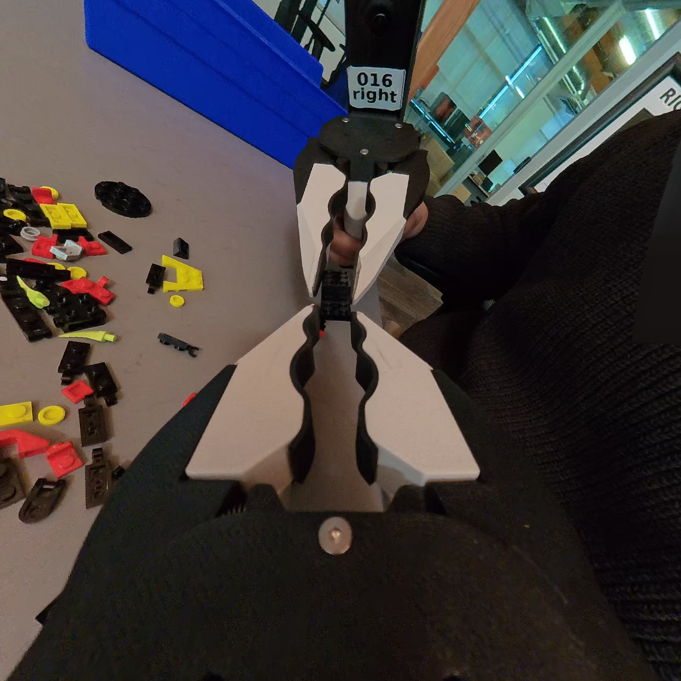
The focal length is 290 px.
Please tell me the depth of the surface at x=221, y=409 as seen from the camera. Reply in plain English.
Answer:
In camera coordinates, the surface at x=221, y=409 has a depth of 79 millimetres.
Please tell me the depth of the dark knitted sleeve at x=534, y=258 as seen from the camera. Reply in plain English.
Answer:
In camera coordinates, the dark knitted sleeve at x=534, y=258 has a depth of 274 millimetres.
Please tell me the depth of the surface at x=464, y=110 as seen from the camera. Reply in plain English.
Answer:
In camera coordinates, the surface at x=464, y=110 has a depth of 4644 millimetres.
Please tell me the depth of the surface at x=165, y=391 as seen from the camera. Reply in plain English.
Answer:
In camera coordinates, the surface at x=165, y=391 has a depth of 151 millimetres.
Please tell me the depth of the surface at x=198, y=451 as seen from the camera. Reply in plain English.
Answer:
In camera coordinates, the surface at x=198, y=451 has a depth of 68 millimetres.
